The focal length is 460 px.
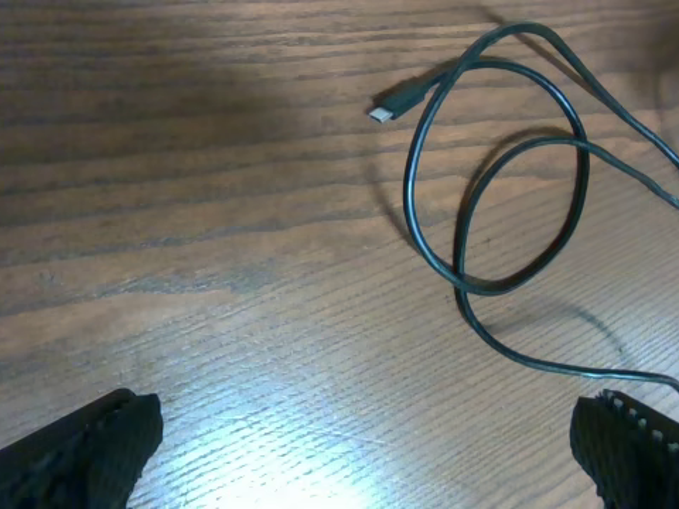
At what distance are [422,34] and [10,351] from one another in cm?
21.0

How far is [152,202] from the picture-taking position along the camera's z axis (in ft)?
0.56

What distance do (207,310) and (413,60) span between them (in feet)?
0.48

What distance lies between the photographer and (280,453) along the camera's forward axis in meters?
0.19

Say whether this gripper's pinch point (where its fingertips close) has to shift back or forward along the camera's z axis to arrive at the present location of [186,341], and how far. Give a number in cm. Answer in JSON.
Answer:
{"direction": "forward", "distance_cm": 7.9}

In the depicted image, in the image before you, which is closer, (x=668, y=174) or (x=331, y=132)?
(x=331, y=132)

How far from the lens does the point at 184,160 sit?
176 millimetres

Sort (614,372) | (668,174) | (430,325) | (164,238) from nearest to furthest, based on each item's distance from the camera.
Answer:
(164,238)
(430,325)
(614,372)
(668,174)

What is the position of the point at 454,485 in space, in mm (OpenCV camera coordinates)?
(56, 112, 218)

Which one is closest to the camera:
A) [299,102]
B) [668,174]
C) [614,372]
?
[299,102]

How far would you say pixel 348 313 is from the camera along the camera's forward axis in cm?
19.9

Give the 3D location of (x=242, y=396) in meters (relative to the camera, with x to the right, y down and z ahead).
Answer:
(-0.037, 0.055, 0.181)

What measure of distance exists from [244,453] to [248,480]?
0.036ft

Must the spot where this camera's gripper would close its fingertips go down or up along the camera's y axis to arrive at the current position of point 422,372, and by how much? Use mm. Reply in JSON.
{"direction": "down", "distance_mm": 21}

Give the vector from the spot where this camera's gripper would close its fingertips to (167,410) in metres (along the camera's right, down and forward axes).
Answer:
(-0.068, 0.023, 0.076)

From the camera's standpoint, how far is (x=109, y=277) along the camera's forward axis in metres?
0.17

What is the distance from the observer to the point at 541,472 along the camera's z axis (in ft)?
0.79

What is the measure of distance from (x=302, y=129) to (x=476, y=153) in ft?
0.30

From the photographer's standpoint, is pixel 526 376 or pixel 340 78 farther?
pixel 526 376

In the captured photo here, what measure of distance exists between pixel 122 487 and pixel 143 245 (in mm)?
96

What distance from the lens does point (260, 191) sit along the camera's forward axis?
0.19 m

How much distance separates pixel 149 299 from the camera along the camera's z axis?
170 mm

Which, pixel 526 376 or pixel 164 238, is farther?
pixel 526 376

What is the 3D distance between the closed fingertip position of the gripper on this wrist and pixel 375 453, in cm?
12.1

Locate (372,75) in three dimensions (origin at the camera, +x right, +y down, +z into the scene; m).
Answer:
(0.015, -0.081, 0.208)

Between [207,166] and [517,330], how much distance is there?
0.562 ft

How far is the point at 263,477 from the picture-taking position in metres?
0.18
